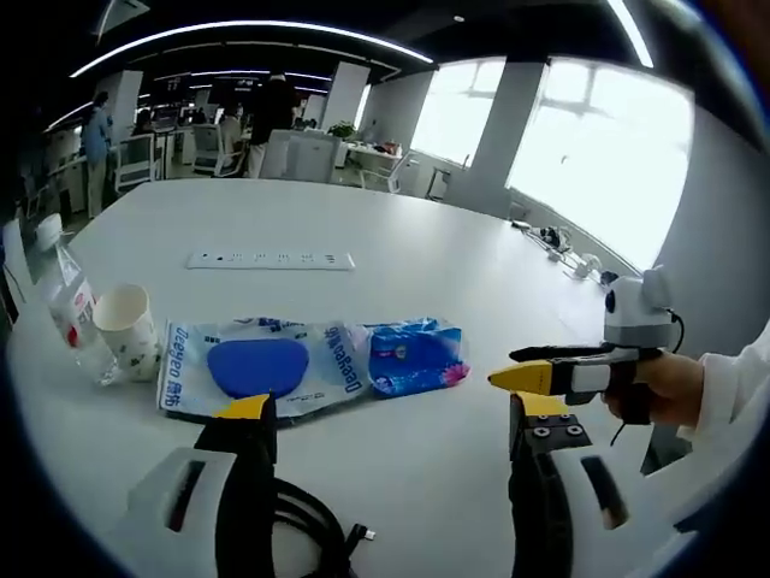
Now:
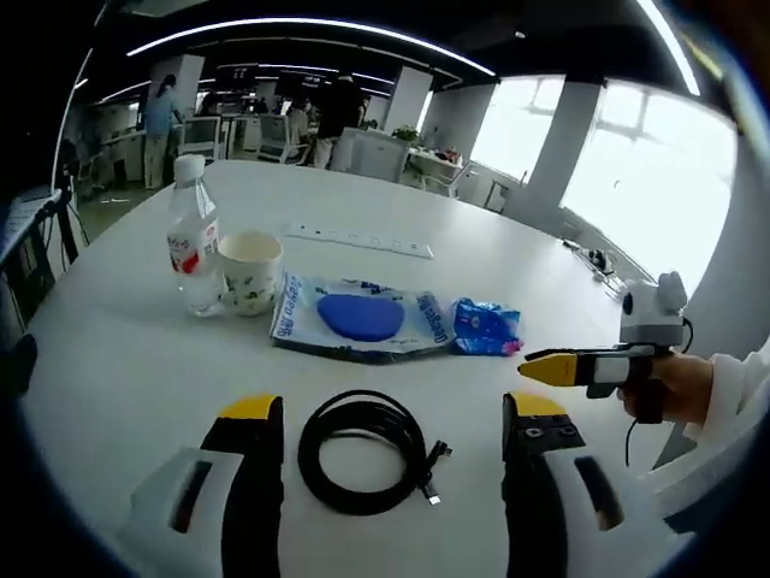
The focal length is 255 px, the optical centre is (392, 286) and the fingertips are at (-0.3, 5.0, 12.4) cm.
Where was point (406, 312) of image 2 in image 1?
[310, 354]
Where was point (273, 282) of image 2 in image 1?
[153, 342]
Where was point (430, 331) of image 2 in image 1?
[340, 377]
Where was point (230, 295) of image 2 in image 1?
[119, 362]
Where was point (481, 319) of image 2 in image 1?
[409, 347]
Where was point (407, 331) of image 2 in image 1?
[311, 381]
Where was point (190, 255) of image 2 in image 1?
[69, 328]
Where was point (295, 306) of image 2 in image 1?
[182, 365]
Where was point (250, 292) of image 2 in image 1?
[131, 359]
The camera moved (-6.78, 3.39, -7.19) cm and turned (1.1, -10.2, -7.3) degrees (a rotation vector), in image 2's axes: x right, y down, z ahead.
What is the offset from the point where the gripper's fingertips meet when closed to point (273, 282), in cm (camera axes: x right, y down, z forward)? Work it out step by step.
Same point in image 1: (153, 342)
Lens distortion: too large to triangulate
Depth ≈ 25.9 cm
Right of the camera ≈ -13.1 cm
Down from the camera ≈ -0.5 cm
From the fingertips = (right, down, depth) − fingertips = (-13.1, -0.5, 25.9) − (-0.3, 5.0, 12.4) = (-12.8, -5.5, 13.5) cm
Between the fingers? no
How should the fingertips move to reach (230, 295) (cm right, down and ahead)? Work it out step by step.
Same point in image 1: (119, 362)
Lens distortion: too large to triangulate
Depth ≈ 24.7 cm
Right of the camera ≈ -18.5 cm
Down from the camera ≈ 1.0 cm
From the fingertips = (right, down, depth) − fingertips = (-18.5, 1.0, 24.7) − (-0.3, 5.0, 12.4) = (-18.2, -4.0, 12.3) cm
Between the fingers? no
